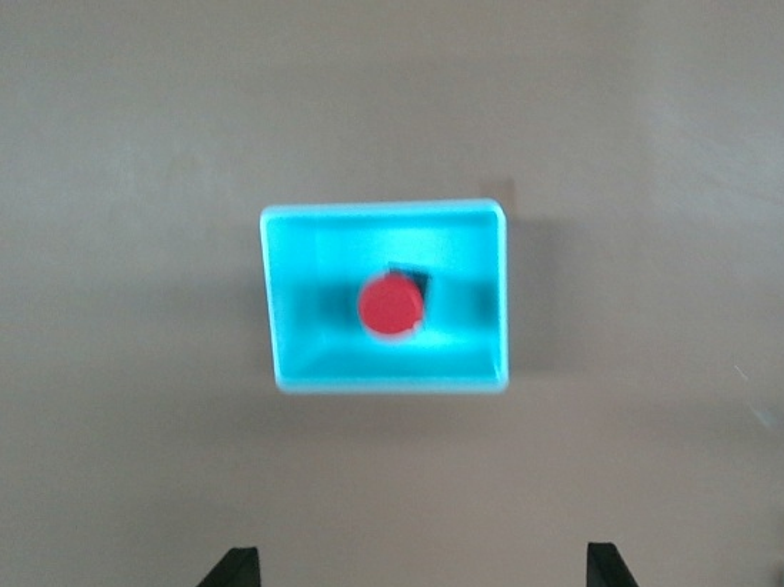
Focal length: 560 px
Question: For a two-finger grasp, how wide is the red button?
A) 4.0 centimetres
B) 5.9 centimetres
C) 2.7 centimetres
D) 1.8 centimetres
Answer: A) 4.0 centimetres

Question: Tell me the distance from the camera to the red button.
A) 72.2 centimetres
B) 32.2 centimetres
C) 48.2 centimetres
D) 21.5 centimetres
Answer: B) 32.2 centimetres

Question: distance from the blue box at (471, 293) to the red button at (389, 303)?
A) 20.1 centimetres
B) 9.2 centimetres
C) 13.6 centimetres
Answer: B) 9.2 centimetres

